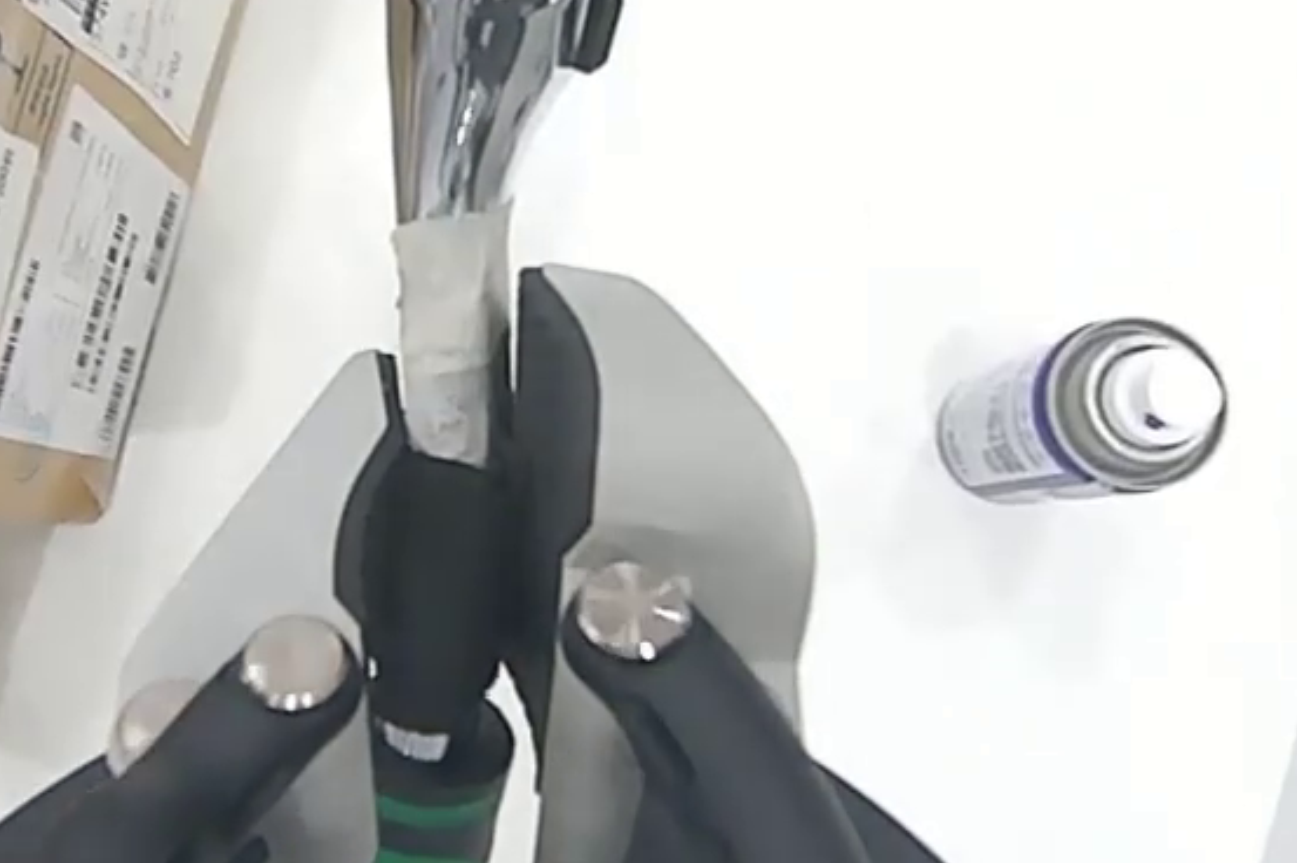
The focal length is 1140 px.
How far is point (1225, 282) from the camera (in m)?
0.374
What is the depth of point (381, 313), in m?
0.400
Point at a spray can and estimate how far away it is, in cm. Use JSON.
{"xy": [1080, 413], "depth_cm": 28.1}
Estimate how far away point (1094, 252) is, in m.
0.379
